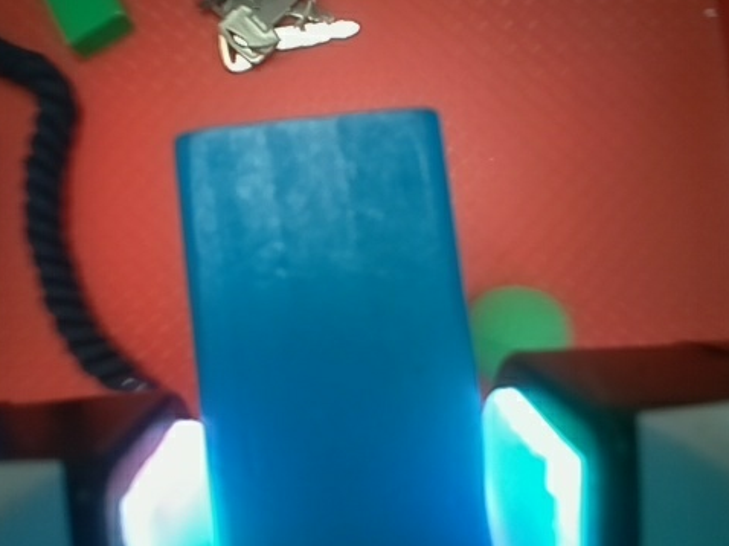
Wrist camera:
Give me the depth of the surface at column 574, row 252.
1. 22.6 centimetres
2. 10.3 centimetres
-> 1.
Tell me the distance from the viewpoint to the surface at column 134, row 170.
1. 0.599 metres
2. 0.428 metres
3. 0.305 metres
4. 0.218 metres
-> 4.
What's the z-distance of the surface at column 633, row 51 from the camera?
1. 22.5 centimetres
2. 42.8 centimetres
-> 1.
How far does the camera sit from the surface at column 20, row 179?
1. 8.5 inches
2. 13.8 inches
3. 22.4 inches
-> 1.
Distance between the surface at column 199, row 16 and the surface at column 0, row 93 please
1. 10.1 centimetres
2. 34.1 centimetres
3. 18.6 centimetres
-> 1.
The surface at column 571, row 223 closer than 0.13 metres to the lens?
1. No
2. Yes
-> 1.
